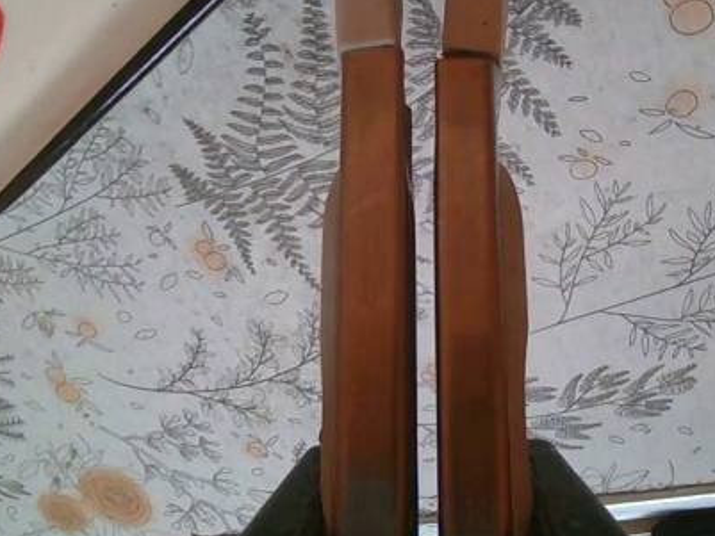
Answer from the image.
Input: How far is the surface at x=539, y=157 from the surface at x=330, y=47?
Output: about 2.9in
Input: Is the surface at x=330, y=47 in excess of 20in from the lens? Reply YES or NO.
Output: NO
Input: The surface at x=646, y=330 — depth?
Output: about 9.0in
Input: What's the 3D distance the surface at x=334, y=508 to the surface at x=646, y=330?
Output: about 7.2in
Input: How far is the surface at x=334, y=508 from me, looking through this camera?
Output: about 2.9in
